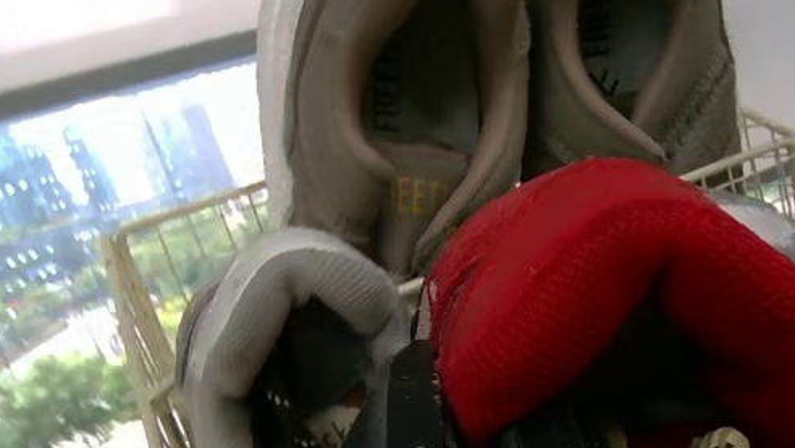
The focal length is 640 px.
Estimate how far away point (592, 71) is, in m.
0.20
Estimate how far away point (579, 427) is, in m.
0.07
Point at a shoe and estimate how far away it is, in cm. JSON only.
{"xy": [395, 94], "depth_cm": 17.8}
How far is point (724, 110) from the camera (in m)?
0.20
